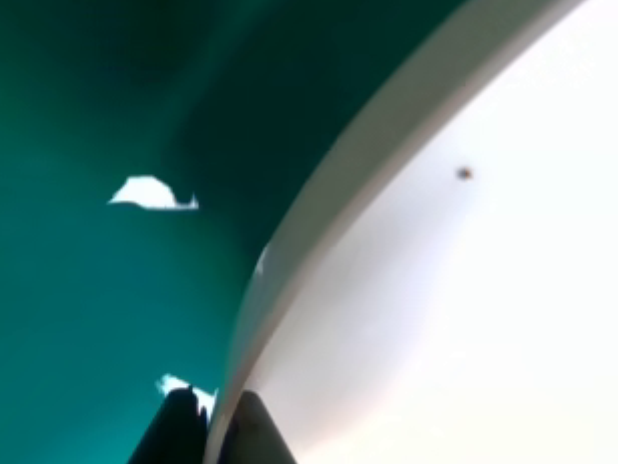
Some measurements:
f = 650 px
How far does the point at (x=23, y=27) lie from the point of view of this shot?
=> 0.094 meters
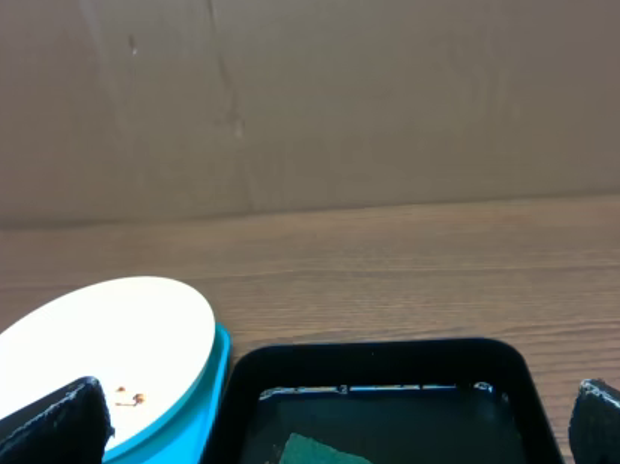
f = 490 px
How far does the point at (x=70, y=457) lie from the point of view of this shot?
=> 0.086 meters
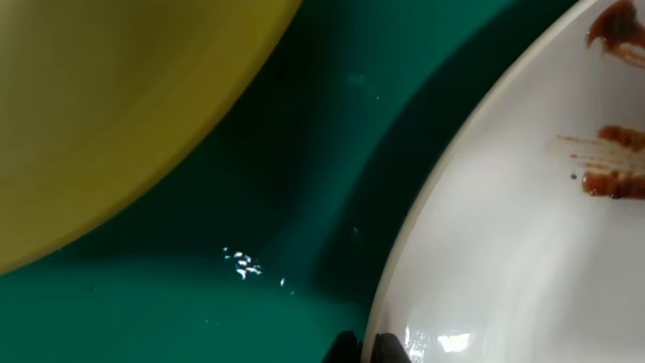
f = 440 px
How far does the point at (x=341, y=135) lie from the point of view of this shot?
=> 0.090 meters
